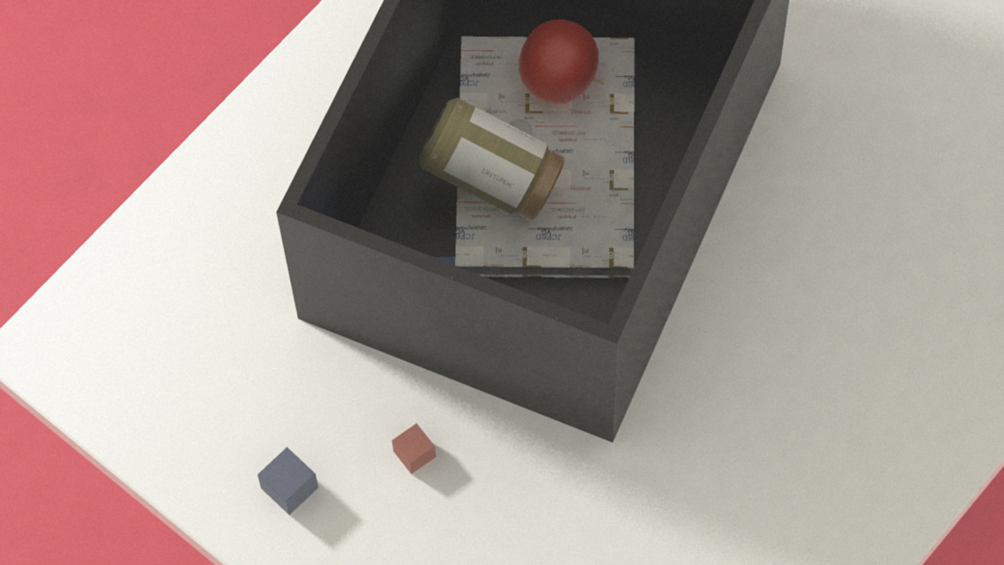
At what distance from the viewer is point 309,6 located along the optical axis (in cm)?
355.8

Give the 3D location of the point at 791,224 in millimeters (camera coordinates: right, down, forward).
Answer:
(258, -52, 2679)

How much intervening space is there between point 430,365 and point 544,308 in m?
0.232

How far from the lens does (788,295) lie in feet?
8.697

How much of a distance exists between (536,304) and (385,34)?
28.1cm

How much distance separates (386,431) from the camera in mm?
2606

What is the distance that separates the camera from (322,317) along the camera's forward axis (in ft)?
8.600

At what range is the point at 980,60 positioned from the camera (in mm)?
2742

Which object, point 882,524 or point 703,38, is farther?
point 703,38

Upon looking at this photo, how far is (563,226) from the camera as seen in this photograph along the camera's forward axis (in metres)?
2.653

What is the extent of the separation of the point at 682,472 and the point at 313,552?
0.323 meters

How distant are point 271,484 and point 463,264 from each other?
26.3 cm

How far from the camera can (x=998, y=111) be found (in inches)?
107.13

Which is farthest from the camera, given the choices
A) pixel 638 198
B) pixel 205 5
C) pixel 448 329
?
pixel 205 5

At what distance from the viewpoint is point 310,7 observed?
3.557 meters

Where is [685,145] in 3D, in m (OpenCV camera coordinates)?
(0.165, -0.123, 2.709)

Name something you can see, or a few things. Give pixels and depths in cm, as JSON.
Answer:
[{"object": "book", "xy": [586, 181], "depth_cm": 267.1}, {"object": "cube", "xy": [288, 480], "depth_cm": 255.2}]
